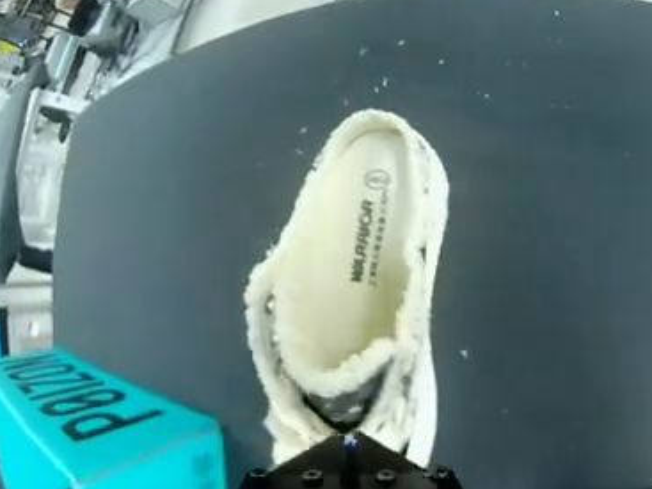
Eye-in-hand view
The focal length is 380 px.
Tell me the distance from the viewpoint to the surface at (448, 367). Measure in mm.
About 222 mm.
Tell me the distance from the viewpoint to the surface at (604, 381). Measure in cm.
About 17.3 cm.
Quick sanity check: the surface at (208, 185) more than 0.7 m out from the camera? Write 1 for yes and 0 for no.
0
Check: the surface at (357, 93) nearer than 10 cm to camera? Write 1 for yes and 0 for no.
0
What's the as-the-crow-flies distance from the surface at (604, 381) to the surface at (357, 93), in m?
About 0.263 m.
